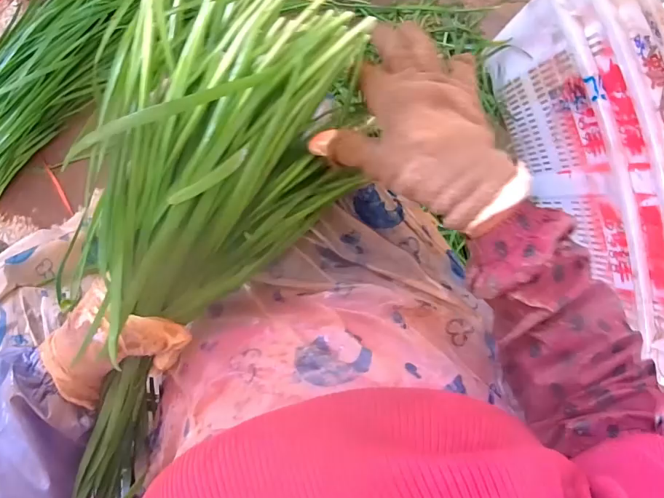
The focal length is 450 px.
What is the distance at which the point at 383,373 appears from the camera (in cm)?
27.7

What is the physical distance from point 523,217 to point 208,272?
22.0 centimetres

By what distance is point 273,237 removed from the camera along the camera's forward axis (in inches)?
13.41

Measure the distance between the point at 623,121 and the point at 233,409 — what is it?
0.58 metres

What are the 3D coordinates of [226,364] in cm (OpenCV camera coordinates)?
(-6.9, 7.6, 28.3)

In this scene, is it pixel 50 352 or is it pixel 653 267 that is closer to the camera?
pixel 50 352

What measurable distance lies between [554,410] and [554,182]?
56.3cm

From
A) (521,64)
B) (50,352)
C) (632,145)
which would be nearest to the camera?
(50,352)

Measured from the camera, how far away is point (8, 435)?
235 mm

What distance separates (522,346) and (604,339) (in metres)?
0.06

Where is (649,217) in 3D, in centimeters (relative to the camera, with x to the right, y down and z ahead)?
(44.8, -6.0, 51.2)

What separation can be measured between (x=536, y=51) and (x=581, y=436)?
0.61 metres

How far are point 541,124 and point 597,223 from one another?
19.2 cm

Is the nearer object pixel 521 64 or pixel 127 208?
pixel 127 208

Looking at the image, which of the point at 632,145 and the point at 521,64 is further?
the point at 521,64

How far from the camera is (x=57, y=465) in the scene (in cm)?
24.0

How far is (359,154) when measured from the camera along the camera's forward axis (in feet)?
1.02

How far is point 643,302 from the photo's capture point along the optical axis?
522 mm

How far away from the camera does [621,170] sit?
1.679 feet

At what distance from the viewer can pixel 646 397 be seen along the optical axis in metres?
0.22

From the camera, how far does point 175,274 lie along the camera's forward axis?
290 mm

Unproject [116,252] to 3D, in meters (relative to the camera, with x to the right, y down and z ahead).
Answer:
(-0.138, 0.000, 0.264)

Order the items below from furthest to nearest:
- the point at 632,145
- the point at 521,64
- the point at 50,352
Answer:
the point at 521,64 → the point at 632,145 → the point at 50,352
